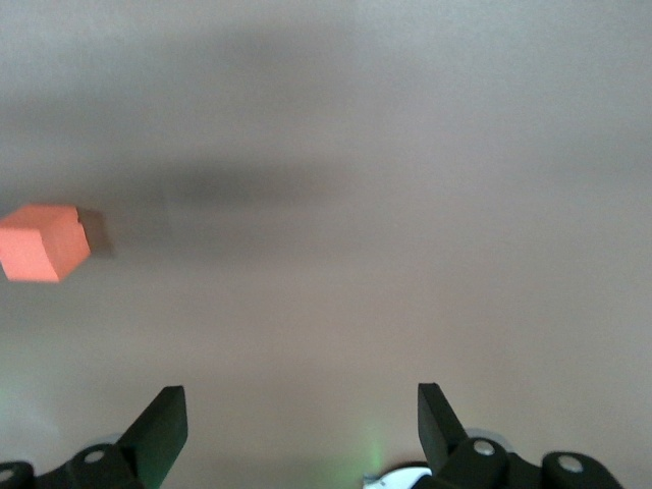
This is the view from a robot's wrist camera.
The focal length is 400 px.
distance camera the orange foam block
about 40.3 cm
